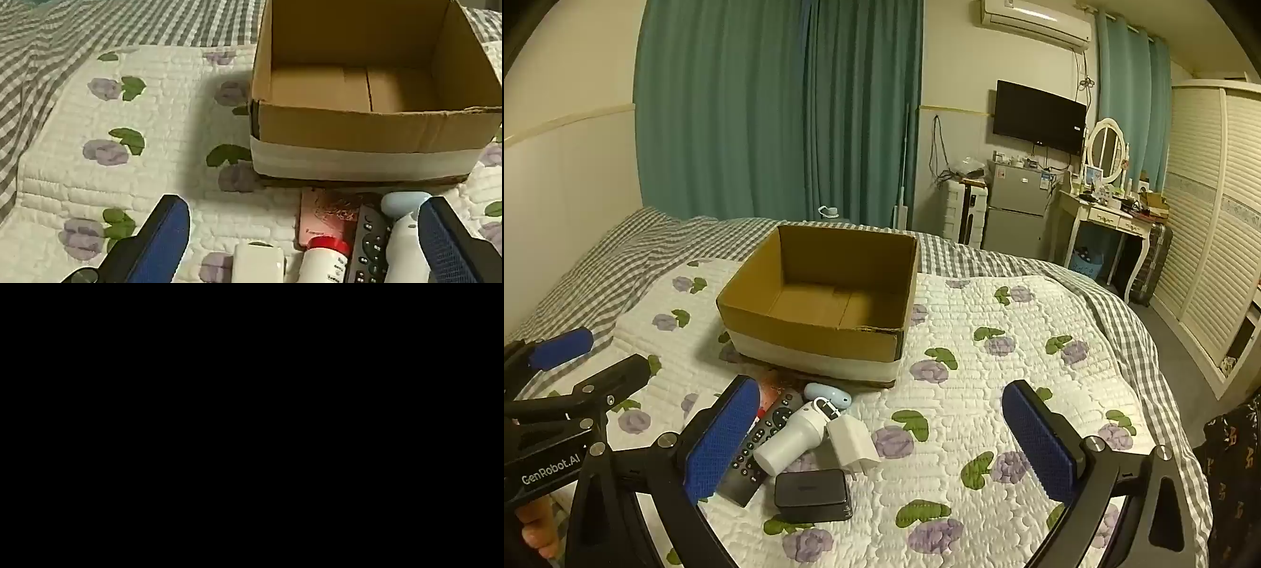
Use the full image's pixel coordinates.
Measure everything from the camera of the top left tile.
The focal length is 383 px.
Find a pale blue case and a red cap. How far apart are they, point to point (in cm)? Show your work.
Pale blue case: pixel (404, 203), depth ≈ 31.4 cm
Red cap: pixel (329, 243), depth ≈ 28.0 cm
Difference in the image plane ≈ 7.0 cm
Depth difference = 31.4 − 28.0 = 3.4 cm
Straight-line distance = √(difference in the image plane² + depth difference²) = √(7.0² + 3.4²) = 7.8 cm
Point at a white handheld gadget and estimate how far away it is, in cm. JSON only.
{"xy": [404, 267], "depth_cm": 25.3}
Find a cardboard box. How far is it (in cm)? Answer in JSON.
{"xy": [373, 124], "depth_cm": 28.6}
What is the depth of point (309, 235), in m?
0.309
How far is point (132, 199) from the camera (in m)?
0.309
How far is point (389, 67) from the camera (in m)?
0.482
